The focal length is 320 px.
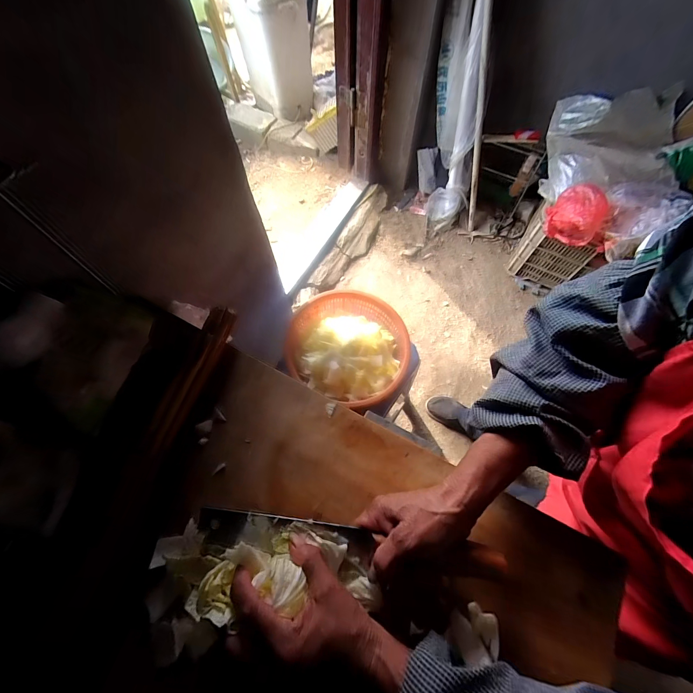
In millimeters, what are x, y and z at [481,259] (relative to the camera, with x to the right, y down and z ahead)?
(640, -415, 1497)

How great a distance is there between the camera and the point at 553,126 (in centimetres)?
113.5

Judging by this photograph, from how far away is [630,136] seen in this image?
3.519ft

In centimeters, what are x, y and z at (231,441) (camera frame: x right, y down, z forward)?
(-13.9, 11.5, 38.3)

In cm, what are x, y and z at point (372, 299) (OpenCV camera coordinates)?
(6.2, -11.3, 75.1)

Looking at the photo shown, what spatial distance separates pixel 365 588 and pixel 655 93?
5.077ft

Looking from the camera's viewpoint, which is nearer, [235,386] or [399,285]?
[235,386]

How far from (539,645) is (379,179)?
5.645ft

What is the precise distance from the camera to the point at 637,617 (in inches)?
14.24

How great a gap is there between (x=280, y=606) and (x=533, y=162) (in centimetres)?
163.9

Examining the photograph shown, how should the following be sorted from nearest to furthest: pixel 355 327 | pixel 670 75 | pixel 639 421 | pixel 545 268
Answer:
pixel 639 421 → pixel 355 327 → pixel 670 75 → pixel 545 268

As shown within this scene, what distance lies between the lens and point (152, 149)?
0.47 m

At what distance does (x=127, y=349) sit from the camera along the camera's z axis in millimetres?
365

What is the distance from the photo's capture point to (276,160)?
7.193 feet

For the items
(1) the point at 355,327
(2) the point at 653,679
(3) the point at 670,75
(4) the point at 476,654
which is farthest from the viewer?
(3) the point at 670,75

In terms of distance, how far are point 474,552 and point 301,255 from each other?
1.74 meters

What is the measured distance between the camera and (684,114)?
1.02 meters

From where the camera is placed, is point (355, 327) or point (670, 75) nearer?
point (355, 327)

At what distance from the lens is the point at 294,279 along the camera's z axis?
185.6cm

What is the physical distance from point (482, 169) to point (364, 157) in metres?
0.55

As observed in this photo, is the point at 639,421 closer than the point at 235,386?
Yes

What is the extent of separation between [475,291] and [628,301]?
1.29 meters

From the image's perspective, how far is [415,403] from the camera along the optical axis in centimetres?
123.8
